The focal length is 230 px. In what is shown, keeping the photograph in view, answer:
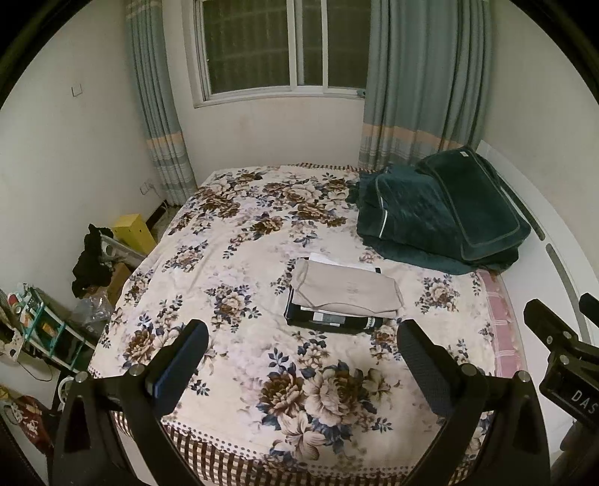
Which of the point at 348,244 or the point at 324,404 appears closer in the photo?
the point at 324,404

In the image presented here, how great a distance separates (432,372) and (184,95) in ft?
6.93

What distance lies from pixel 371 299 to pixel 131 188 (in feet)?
6.73

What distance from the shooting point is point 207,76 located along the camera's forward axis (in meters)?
1.36

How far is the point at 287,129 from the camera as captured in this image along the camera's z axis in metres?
1.50

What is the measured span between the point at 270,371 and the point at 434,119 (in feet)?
5.44

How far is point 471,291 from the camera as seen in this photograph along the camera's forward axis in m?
0.77

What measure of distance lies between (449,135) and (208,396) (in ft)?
6.12

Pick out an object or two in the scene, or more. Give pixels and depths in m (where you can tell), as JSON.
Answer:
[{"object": "floral bedspread", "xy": [232, 261], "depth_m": 0.907}, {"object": "folded dark green blanket", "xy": [441, 217], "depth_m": 0.827}, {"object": "yellow box", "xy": [133, 231], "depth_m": 1.349}, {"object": "cluttered shelf", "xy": [33, 325]}, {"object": "beige folded garment", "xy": [346, 289], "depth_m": 0.630}]

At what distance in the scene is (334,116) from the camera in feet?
4.49

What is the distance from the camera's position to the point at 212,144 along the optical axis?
1671mm

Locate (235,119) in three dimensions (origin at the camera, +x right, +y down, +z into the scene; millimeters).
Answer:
(-505, -1015, 1502)

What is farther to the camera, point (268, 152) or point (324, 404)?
point (268, 152)

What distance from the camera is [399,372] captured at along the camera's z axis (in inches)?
23.25

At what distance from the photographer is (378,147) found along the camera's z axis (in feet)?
4.53

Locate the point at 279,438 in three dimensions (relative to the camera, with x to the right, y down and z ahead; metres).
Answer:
(-0.057, 0.517, 0.466)

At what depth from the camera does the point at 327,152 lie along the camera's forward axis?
1558 mm

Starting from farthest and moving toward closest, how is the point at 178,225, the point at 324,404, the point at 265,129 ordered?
the point at 265,129
the point at 178,225
the point at 324,404
